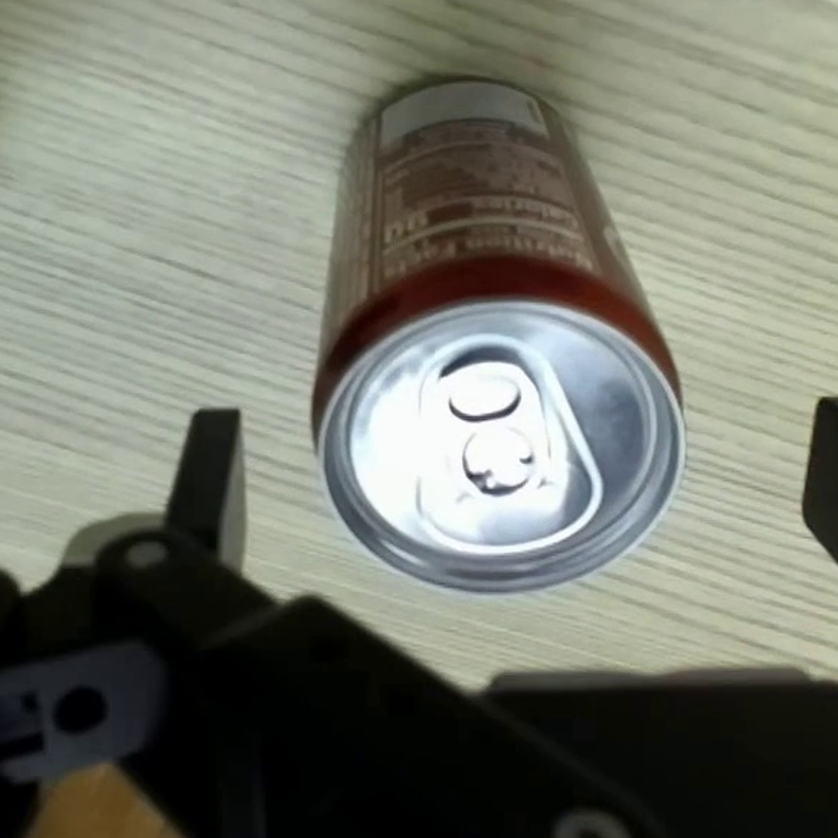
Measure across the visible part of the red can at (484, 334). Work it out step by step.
Actual span ≈ 4.8 cm
Opposite edges: (322, 352), (653, 317)
Apparent span = √((653 − 322)² + (352 − 317)²) = 333 px
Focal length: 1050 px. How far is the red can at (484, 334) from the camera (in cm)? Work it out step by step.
Distance from the camera = focal length × actual span ÷ apparent span = 1050 × 4.8 ÷ 333 = 15.1 cm
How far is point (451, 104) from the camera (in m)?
0.21
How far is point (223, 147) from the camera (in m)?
0.24
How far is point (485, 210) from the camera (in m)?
0.16
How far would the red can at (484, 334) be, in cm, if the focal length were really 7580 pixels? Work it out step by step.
Distance from the camera = focal length × actual span ÷ apparent span = 7580 × 4.8 ÷ 333 = 109.3 cm
